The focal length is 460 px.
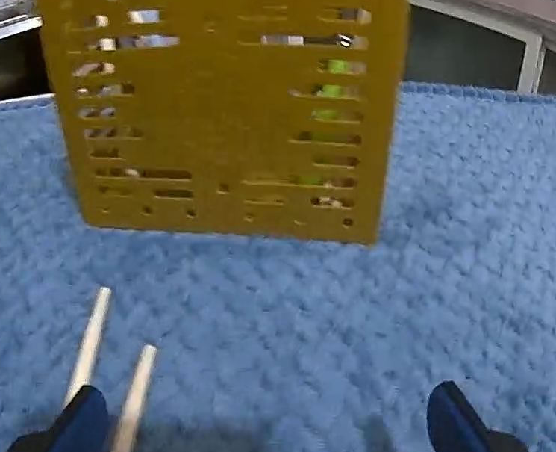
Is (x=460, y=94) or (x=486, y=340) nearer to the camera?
(x=486, y=340)

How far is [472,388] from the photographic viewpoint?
0.503 feet

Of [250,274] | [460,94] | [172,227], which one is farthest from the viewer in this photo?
[460,94]

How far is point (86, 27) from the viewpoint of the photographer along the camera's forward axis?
167 mm

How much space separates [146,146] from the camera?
0.199 m

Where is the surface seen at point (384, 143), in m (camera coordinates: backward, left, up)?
(-0.188, -0.045, 0.035)

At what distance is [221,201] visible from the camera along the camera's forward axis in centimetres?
21.2

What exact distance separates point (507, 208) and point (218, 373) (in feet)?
0.622

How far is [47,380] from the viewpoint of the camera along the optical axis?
153 mm

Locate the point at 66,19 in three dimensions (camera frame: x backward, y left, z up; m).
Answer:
(-0.164, 0.087, 0.088)

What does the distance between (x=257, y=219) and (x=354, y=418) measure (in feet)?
0.346

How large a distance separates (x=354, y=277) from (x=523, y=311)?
0.080m

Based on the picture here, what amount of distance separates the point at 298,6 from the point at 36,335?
0.167 meters

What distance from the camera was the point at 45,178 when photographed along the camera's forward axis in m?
0.268

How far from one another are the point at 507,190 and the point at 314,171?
0.141 metres

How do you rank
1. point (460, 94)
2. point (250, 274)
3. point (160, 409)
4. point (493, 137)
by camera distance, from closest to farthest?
point (160, 409) < point (250, 274) < point (493, 137) < point (460, 94)

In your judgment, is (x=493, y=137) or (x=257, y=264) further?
(x=493, y=137)

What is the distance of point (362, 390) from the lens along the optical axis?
154mm

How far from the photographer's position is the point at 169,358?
0.539 ft

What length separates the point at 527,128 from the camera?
0.337 m

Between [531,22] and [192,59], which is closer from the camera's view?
[192,59]

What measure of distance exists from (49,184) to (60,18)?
127 mm

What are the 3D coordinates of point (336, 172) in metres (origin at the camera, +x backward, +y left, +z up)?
(-0.198, -0.025, 0.023)
